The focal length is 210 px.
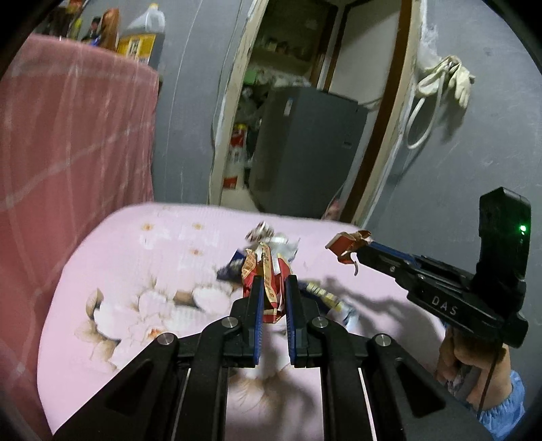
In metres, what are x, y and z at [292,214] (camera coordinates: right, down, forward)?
(0.132, -0.089, 1.326)

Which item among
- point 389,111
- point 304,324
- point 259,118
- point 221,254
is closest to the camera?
point 304,324

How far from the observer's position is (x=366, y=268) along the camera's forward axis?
27.1 cm

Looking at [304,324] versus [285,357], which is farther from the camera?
[285,357]

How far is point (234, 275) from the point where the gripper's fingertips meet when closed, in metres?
0.08

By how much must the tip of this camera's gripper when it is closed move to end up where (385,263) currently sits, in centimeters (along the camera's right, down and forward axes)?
(9.4, -0.6, 2.1)

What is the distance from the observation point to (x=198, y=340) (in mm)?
65

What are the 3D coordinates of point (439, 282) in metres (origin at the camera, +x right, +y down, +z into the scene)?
(0.117, 0.037, 0.107)

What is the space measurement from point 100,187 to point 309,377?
37.1 cm

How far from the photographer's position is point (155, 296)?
0.512ft

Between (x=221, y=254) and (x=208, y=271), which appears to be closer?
(x=208, y=271)

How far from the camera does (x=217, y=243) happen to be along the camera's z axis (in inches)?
9.93

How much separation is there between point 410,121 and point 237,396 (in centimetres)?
91.0

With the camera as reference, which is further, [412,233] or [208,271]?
[412,233]

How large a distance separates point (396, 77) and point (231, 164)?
4.203ft

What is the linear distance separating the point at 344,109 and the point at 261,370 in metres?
1.25

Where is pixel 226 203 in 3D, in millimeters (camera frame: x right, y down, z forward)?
(-318, -173, 1405)

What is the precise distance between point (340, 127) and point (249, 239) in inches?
43.39

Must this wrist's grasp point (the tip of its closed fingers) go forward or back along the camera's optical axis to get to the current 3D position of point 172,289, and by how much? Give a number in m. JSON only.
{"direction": "forward", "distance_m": 0.041}

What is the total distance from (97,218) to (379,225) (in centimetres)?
114.4

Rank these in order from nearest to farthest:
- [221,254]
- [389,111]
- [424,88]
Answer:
[221,254], [424,88], [389,111]

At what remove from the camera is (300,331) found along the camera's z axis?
7.2 cm

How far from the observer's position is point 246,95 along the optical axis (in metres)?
1.36

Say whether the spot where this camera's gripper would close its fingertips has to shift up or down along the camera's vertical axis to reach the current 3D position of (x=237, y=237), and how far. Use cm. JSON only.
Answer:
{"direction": "up", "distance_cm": 2.3}

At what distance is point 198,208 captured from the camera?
305 mm

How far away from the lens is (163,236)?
0.23 m

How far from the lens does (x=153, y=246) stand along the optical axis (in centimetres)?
20.7
